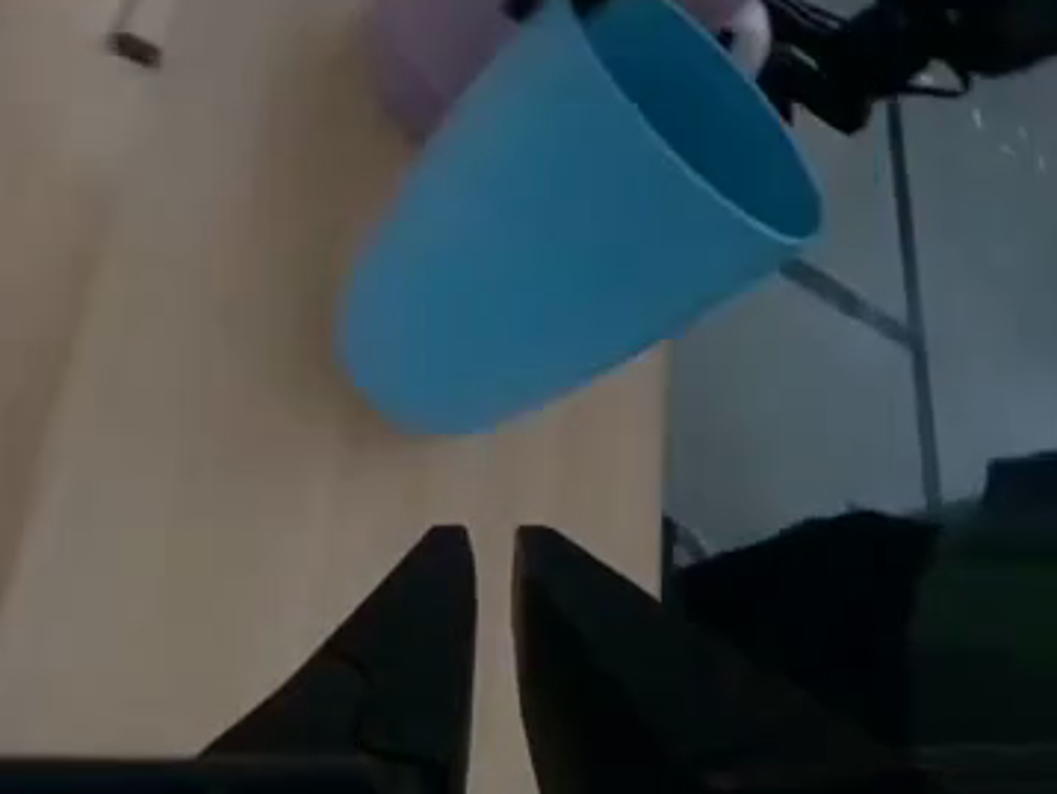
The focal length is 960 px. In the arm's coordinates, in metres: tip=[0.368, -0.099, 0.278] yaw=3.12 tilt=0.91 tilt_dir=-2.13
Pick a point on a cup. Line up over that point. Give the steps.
Cup: pixel (565, 219)
Where the gripper would land: (117, 693)
Error right in the picture ≈ 0.051 m
Error up in the picture ≈ 0.089 m
Picture right, in the arm's axes = (cos(yaw), sin(yaw)) = (cos(3.12), sin(3.12)) = (-1.000, 0.022)
Picture up, in the arm's axes = (-sin(yaw), cos(yaw)) = (-0.022, -1.000)
Move = error right · picture right + error up · picture up = 0.051 · (-1.000, 0.022) + 0.089 · (-0.022, -1.000) = (-0.053, -0.088) m
New position = tip + move = (0.368, -0.099) + (-0.053, -0.088) = (0.315, -0.187) m
Distance to move = √((-0.053)² + (-0.088)²) = 0.103 m
Lined up before the move (within 0.02 m)? 0.103 ≥ 0.02, so no
